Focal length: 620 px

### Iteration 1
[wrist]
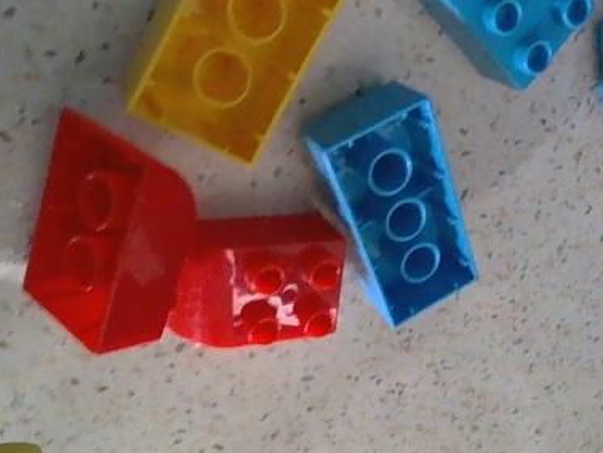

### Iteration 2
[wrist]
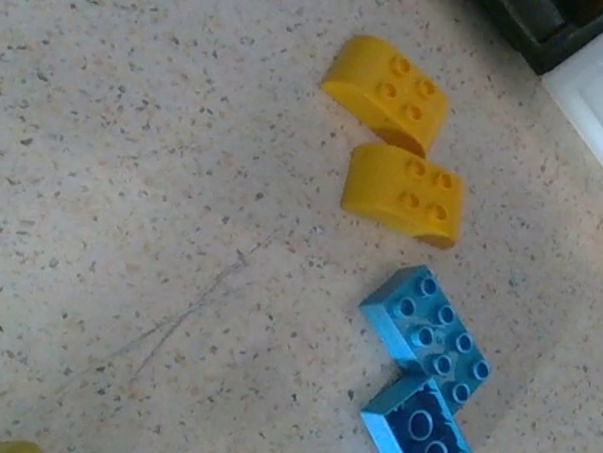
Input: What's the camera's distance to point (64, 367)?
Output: 9.0 in.
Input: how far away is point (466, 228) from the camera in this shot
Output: 12.6 in.
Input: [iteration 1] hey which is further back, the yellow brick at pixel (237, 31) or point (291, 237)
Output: Point (291, 237).
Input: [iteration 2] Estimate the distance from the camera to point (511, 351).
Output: 12.6 in.
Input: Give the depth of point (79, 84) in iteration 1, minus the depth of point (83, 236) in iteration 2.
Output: -3.4 in.
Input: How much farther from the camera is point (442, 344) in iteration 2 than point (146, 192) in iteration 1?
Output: 5.8 in.
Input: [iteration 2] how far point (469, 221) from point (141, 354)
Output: 7.0 in.
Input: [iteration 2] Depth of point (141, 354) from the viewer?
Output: 9.5 in.
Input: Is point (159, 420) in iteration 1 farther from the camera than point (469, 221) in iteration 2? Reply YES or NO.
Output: NO.
